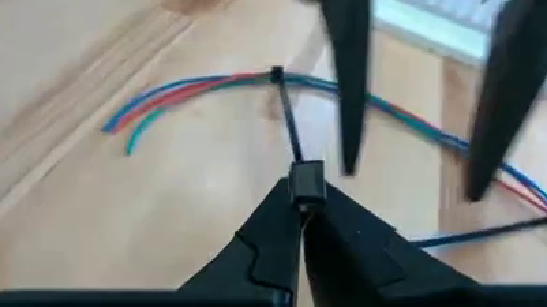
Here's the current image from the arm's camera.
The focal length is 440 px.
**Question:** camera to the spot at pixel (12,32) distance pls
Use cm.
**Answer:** It's roughly 27.7 cm from the lens.

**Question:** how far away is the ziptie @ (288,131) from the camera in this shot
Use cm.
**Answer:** 26.1 cm, roughly.

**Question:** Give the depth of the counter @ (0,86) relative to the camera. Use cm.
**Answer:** Looks like 24.1 cm.

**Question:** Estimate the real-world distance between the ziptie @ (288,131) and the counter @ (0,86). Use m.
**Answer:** approx 0.163 m

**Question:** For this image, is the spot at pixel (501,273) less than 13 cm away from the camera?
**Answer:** no

